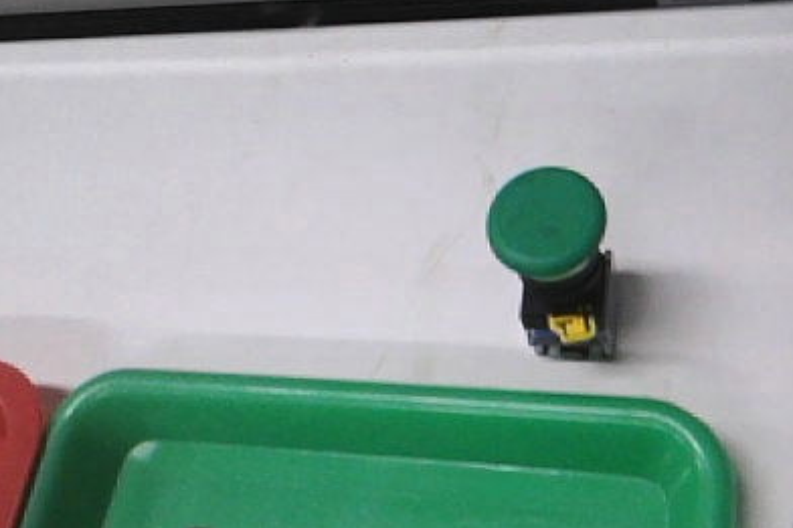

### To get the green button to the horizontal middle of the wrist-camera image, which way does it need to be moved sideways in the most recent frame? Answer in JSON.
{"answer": "left"}

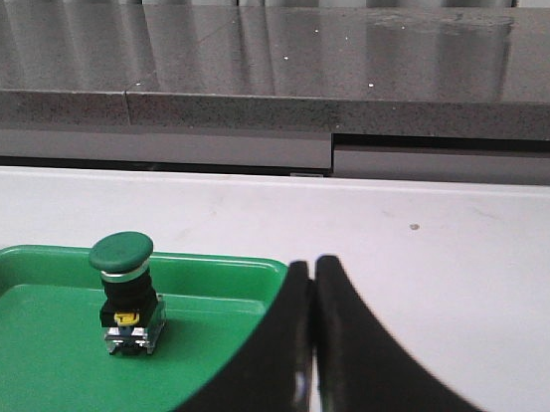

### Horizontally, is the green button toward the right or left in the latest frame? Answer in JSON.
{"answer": "left"}

